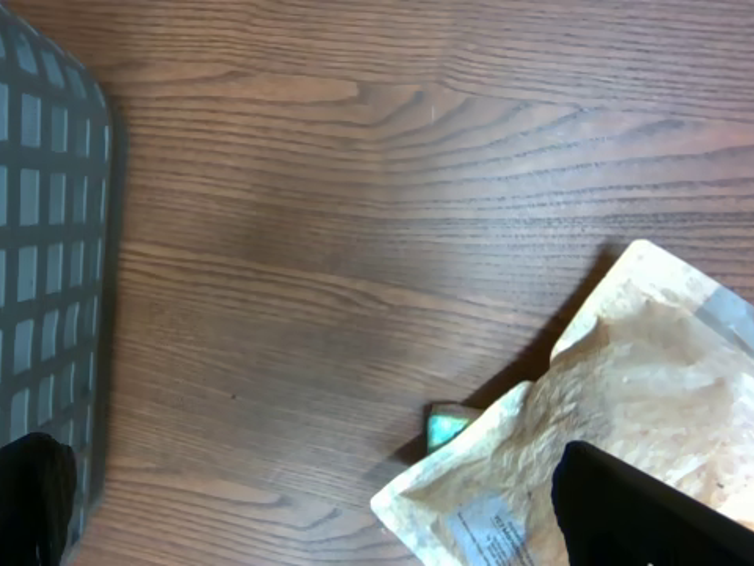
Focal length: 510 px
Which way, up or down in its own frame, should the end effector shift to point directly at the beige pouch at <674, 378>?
Shift down.
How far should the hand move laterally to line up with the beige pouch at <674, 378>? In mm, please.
From here, 172 millimetres right.
